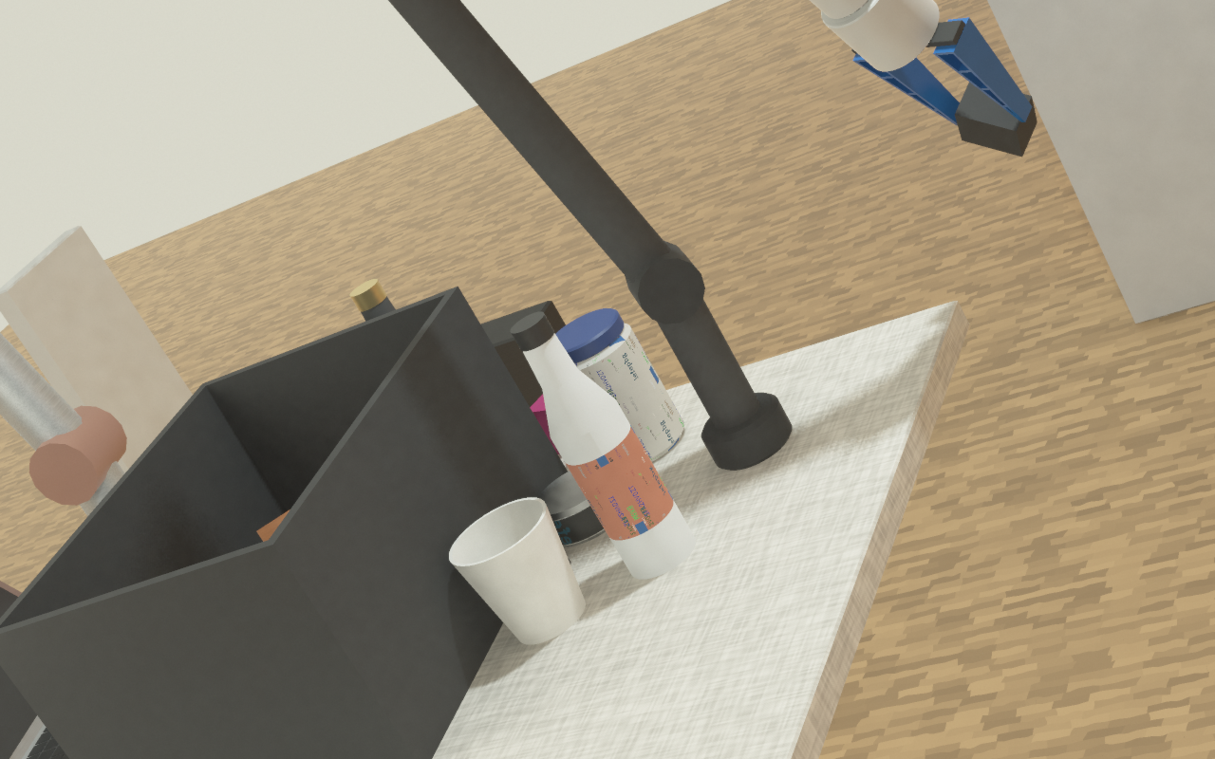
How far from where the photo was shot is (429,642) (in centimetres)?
161.0

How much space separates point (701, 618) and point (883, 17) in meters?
0.483

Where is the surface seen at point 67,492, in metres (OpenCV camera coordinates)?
(-0.565, 0.119, 2.150)

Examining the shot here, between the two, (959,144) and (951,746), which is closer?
(951,746)

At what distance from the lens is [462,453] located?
1.733 metres

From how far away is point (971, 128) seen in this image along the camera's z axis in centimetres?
170.6

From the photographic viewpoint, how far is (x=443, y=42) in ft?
5.228

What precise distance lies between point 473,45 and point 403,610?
44.3 cm

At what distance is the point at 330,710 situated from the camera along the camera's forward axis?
154.9cm

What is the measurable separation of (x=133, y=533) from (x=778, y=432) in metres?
0.568

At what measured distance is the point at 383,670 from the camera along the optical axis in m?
1.548

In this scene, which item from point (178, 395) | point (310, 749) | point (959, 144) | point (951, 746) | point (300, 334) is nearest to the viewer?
point (310, 749)

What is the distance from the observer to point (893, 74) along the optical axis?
168.5cm

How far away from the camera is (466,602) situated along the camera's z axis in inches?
65.81

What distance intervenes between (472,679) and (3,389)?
0.736 meters

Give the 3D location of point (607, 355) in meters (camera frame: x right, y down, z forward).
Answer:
(0.000, -0.021, 1.800)

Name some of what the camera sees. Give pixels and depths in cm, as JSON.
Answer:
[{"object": "bottle", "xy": [606, 457], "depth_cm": 160.4}]

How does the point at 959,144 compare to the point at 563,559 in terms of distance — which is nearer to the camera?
the point at 563,559
